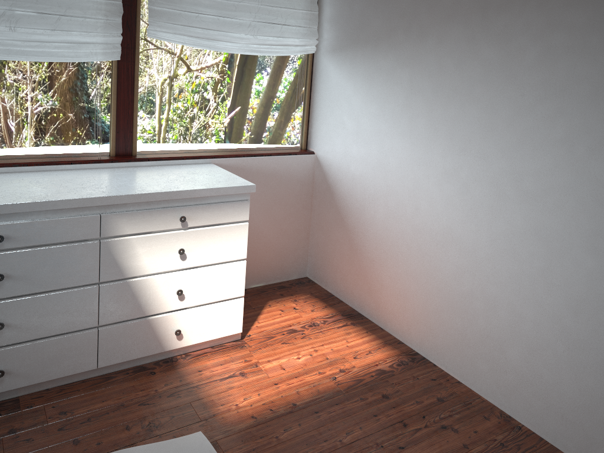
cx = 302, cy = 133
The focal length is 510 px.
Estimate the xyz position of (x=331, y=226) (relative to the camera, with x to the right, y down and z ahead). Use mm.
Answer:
(202, 631, 3491)

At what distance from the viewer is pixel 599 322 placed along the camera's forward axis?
79.5 inches

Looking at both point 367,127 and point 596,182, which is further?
point 367,127

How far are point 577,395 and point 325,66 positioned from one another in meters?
2.30

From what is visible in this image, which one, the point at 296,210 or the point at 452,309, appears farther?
the point at 296,210

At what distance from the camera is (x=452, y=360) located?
264 centimetres

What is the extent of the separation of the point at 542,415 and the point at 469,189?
102 cm

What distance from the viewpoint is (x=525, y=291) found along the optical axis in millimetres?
2284

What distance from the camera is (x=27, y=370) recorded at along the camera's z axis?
2.23 metres

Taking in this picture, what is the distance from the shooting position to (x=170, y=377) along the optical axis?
2.46 m

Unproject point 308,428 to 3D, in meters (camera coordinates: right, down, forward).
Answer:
(0.03, 1.25, 2.18)

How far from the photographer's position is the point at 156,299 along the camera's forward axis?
250 cm

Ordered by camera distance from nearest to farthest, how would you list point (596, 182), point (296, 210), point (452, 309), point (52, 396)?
point (596, 182), point (52, 396), point (452, 309), point (296, 210)

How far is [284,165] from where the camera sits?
138 inches

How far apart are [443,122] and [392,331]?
1279 mm

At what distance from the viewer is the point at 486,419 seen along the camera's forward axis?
91.5 inches

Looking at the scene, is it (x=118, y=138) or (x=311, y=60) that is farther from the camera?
(x=311, y=60)

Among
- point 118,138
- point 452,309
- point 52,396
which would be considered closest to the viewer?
point 52,396

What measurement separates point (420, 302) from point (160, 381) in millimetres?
1392

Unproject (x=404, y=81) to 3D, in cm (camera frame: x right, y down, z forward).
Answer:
(58, -29, 290)

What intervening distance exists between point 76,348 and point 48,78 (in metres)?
1.38

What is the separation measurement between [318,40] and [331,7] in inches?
10.2

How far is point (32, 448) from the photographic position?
196cm
